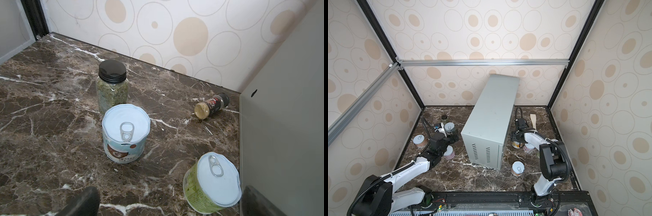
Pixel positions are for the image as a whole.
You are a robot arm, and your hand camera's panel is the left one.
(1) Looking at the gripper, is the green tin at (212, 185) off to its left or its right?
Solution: right
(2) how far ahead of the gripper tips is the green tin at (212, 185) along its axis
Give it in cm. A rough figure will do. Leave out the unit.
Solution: 8
